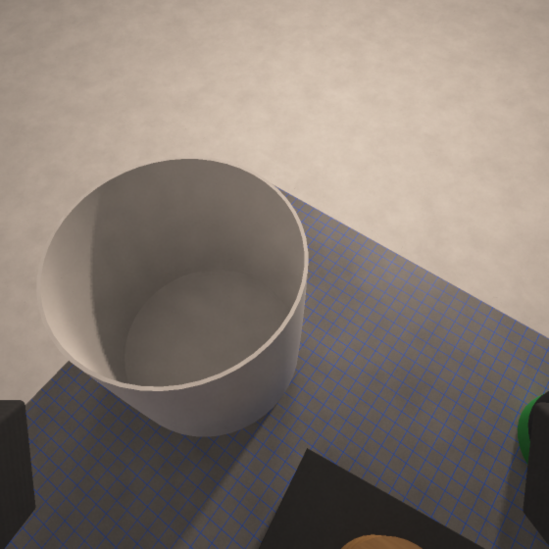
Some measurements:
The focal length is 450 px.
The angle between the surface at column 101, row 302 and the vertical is 1°.
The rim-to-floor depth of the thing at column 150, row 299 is 11.9 cm.
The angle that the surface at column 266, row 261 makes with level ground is 89°.
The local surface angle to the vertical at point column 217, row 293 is 90°.
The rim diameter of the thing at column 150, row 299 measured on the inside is 12.5 cm.
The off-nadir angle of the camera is 29°.
